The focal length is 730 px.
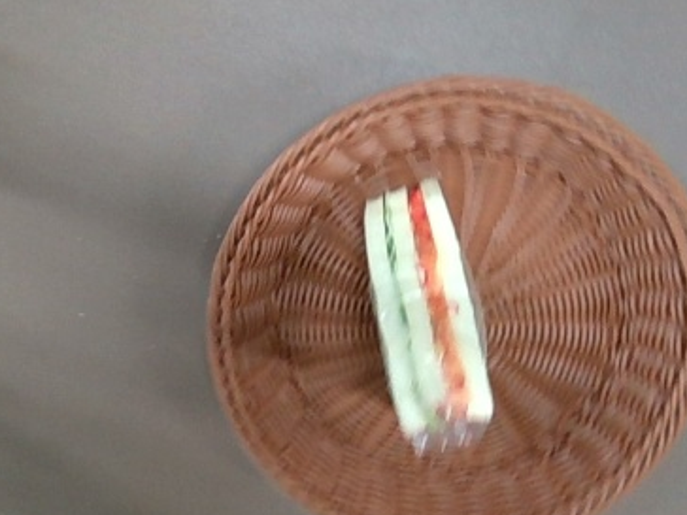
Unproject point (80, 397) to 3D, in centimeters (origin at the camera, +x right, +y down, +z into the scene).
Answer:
(-19.0, 10.0, 50.7)

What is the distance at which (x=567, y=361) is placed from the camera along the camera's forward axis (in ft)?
1.579

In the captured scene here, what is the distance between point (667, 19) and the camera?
1.493ft

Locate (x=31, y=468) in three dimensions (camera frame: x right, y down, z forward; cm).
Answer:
(-23.4, 15.8, 51.8)

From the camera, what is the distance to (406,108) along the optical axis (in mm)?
413

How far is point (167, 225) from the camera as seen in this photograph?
1.583 ft

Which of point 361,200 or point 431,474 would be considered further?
point 431,474

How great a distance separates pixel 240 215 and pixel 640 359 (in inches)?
10.28

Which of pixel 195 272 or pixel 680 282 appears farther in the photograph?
pixel 195 272

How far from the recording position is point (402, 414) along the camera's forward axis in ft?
1.233

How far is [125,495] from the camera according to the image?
1.708 ft

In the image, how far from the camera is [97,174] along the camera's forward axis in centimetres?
47.7

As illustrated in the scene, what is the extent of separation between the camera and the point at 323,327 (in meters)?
0.480

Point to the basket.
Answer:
(601,236)

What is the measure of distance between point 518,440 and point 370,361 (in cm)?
11.3

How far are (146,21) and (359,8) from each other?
0.130m

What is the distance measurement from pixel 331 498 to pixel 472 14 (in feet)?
1.023

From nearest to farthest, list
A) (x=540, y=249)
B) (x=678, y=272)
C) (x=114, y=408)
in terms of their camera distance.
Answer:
1. (x=678, y=272)
2. (x=540, y=249)
3. (x=114, y=408)
